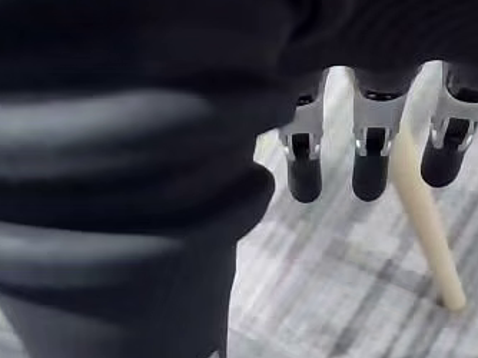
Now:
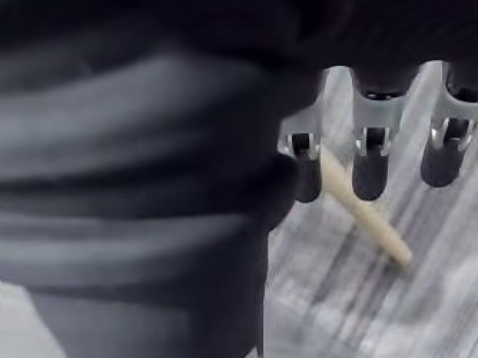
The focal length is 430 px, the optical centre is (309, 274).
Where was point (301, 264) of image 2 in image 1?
[318, 305]
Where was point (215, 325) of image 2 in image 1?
on the gripper
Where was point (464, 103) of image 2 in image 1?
on the gripper
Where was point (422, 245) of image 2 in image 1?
out of view
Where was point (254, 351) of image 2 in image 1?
on the gripper
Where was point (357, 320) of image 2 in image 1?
out of view
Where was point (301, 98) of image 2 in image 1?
on the gripper
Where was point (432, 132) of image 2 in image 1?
on the gripper
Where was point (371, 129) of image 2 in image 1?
on the gripper
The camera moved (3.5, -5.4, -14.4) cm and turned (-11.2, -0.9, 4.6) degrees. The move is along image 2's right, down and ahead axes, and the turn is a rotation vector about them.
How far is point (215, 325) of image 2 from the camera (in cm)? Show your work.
Same point in image 1: it moves with the camera, so can't triangulate
Estimated depth ≈ 6.2 cm
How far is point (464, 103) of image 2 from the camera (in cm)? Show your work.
Same point in image 1: it moves with the camera, so can't triangulate
Estimated depth ≈ 12.9 cm
